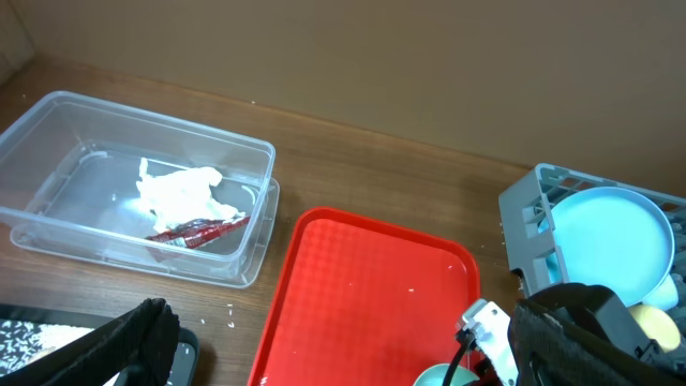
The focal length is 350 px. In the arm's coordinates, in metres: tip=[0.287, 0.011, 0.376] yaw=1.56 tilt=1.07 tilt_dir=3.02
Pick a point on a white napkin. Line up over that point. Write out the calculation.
White napkin: at (176, 192)
Going straight down, the gripper lands: below the image
Gap right in the image ≈ -0.164 m
Gap up in the image ≈ 0.238 m
Image right, in the arm's axes = (cos(yaw), sin(yaw)) = (cos(1.56), sin(1.56)) = (0.011, 1.000)
Image up, in the arm's axes = (-sin(yaw), cos(yaw)) = (-1.000, 0.011)
Move = gap right * image right + gap up * image up = -0.164 * (0.011, 1.000) + 0.238 * (-1.000, 0.011) = (-0.240, -0.161) m
New position = tip + move = (0.287, 0.011) + (-0.240, -0.161) = (0.047, -0.150) m
Distance to move = sqrt((-0.240)^2 + (-0.161)^2) = 0.289 m
Lined up before moving (within 0.02 m)? 0.289 >= 0.02, so no
